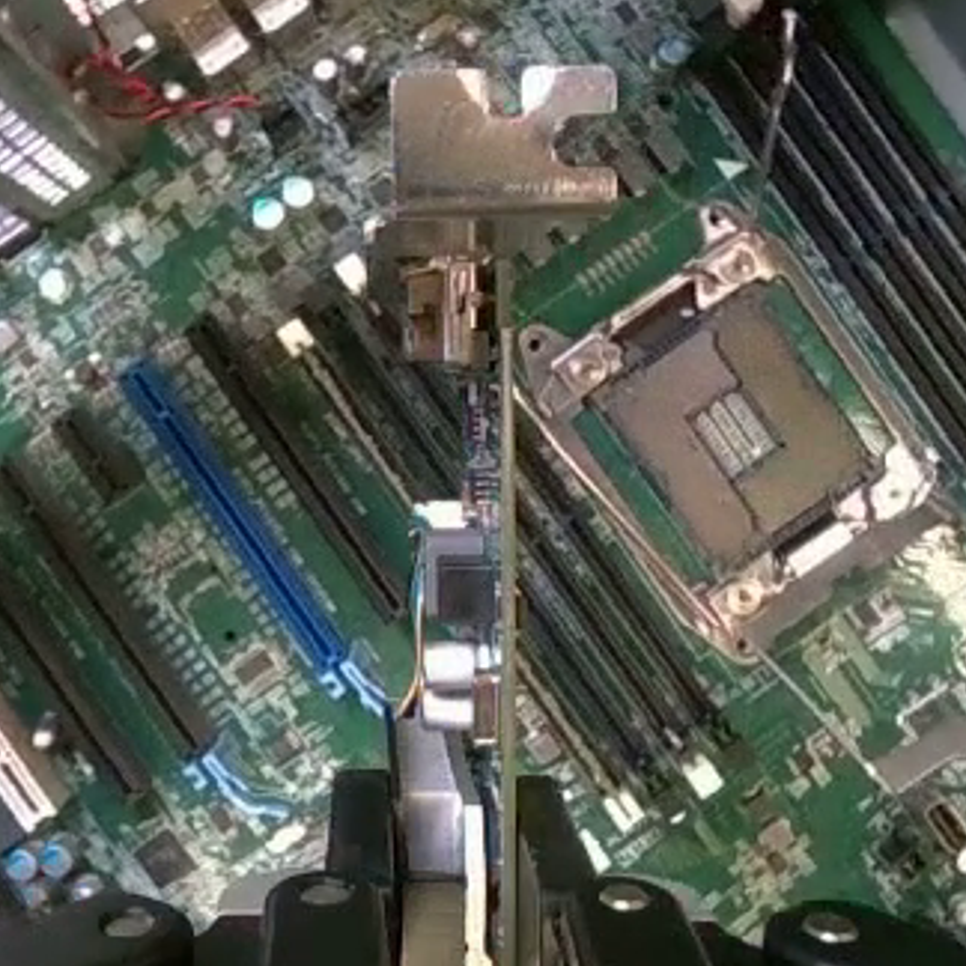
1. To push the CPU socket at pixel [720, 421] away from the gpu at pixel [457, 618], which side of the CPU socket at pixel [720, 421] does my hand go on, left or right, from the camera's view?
left
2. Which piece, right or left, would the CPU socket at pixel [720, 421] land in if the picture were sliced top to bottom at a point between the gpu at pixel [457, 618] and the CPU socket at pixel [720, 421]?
right
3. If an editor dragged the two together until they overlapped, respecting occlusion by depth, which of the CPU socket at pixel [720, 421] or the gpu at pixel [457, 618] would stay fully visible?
the gpu
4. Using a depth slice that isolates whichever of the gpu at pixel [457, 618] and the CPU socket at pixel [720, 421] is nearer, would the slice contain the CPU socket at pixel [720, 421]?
no
